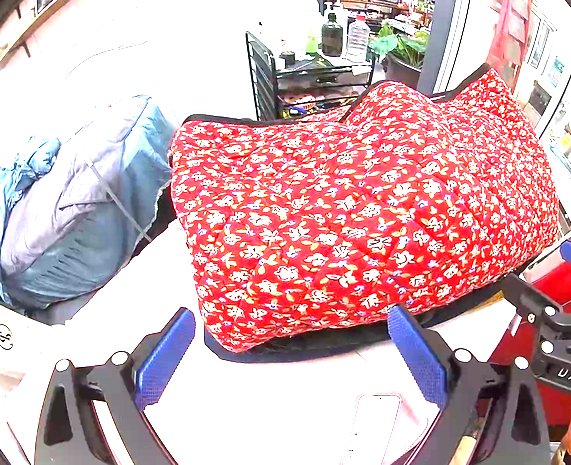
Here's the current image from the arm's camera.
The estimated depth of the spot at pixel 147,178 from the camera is 81.8 centimeters.
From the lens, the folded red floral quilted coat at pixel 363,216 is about 19.1 centimeters away.
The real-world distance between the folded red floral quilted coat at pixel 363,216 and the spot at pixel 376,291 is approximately 6.4 centimeters.
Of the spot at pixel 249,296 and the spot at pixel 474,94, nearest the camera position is the spot at pixel 249,296.
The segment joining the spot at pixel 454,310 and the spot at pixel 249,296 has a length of 38.9 centimeters.
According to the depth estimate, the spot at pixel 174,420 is 31.9 centimeters from the camera.
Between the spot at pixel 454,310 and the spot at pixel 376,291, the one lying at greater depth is the spot at pixel 454,310.
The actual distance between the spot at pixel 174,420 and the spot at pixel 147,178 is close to 81.9 centimeters.
